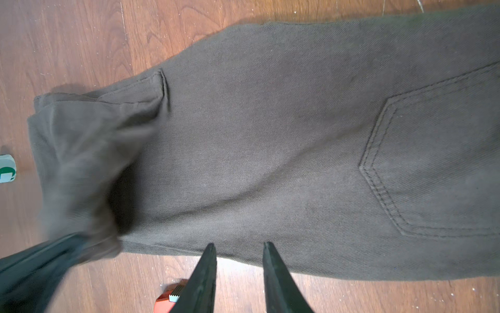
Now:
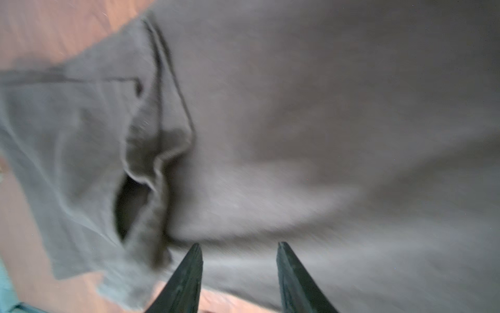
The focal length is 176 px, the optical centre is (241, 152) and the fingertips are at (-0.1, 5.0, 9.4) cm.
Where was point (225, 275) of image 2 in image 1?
[195, 238]
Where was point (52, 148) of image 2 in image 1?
[76, 140]
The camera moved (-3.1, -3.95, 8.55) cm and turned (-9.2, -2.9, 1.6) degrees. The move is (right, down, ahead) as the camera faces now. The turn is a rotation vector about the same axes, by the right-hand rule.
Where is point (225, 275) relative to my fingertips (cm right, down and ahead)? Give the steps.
Same point in image 1: (195, 238)
Lens distortion: small
Without the rotation = (195, 238) rotated by (9.2, 2.9, -1.6) degrees = (209, 206)
Parallax in y = 206 − 275 = -69 px
Pixels from centre = 206 − 152 = 54 px
Depth = (focal length × move down − pixels from centre × move ahead) ÷ parallax = (176 × (-3.95) − 54 × 8.55) ÷ (-69) = (-695.2 − 461.7) ÷ (-69) = -1156.9 ÷ (-69) = 16.8 cm
Right of the camera ≈ -1.6 cm
Down from the camera ≈ 11.0 cm
Offset = (right, down, depth) − fingertips = (-1.6, 11.0, 16.8) − (-0.1, 5.0, 9.4) = (-1.5, 6.0, 7.4) cm
Between the fingers? no
